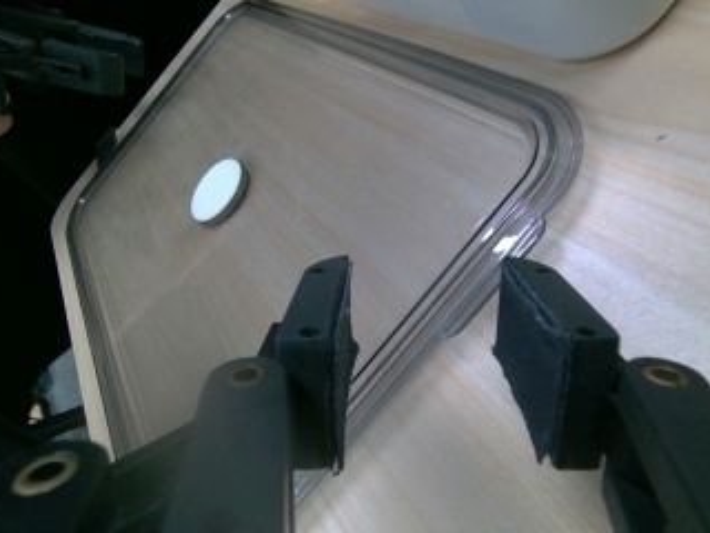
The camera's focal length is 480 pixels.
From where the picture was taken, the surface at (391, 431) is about 0.138 meters away.
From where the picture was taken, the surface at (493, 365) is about 0.129 meters away.
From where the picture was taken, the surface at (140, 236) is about 0.278 meters away.
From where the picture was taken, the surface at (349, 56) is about 0.229 meters away.
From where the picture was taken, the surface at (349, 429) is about 0.145 meters away.
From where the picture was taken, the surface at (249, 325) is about 0.192 meters away.
